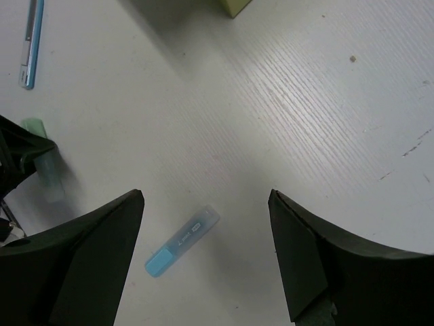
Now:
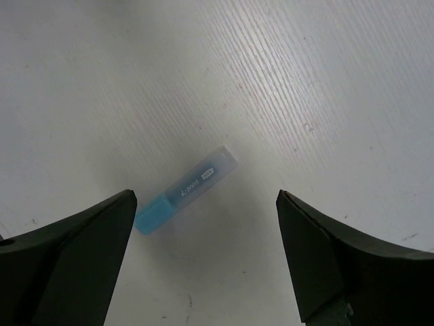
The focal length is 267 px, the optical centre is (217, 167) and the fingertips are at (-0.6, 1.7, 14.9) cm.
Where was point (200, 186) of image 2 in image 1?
[193, 236]
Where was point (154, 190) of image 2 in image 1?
[160, 241]
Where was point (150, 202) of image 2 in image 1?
[156, 251]
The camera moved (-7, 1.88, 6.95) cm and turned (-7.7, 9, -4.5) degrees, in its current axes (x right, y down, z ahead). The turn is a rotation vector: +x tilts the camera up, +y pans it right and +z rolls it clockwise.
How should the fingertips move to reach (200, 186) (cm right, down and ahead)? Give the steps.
Match in image 1: (193, 236)
Lens distortion: small
Corrected for the turn = (193, 236) rotated by (7.7, -9, 4.5) degrees = (147, 196)
Parallax in x = 147 − 200 = -53 px
Pixels from centre = 147 − 217 = -70 px
Depth = (focal length × move right − pixels from centre × move ahead) / parallax = (267 × (-7) − (-70) × 6.95) / (-53) = (-1869 − (-486.5)) / (-53) = -1382.5 / (-53) = 26.1 cm
Right of the camera = (x − centre x) × depth / focal length = (200 − 217) × 26.1 / 267 = -1.7 cm
Down from the camera = (y − centre y) × depth / focal length = (186 − 167) × 26.1 / 267 = 1.9 cm
Offset = (right, down, depth) − fingertips = (-1.7, 1.9, 26.1) − (-0.6, 1.7, 14.9) = (-1.1, 0.2, 11.2) cm
Between the fingers? no
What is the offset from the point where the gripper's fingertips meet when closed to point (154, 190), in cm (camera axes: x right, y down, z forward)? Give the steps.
Match in image 1: (160, 241)
Lens distortion: small
Corrected for the turn = (160, 241) rotated by (7.7, -9, 4.5) degrees = (112, 200)
Parallax in x = 112 − 154 = -42 px
Pixels from centre = 112 − 217 = -105 px
Depth = (focal length × move right − pixels from centre × move ahead) / parallax = (267 × (-7) − (-105) × 6.95) / (-42) = (-1869 − (-729.75)) / (-42) = -1139.25 / (-42) = 27.1 cm
Right of the camera = (x − centre x) × depth / focal length = (154 − 217) × 27.1 / 267 = -6.4 cm
Down from the camera = (y − centre y) × depth / focal length = (190 − 167) × 27.1 / 267 = 2.3 cm
Offset = (right, down, depth) − fingertips = (-6.4, 2.3, 27.1) − (-0.6, 1.7, 14.9) = (-5.8, 0.6, 12.2) cm
Between the fingers? no
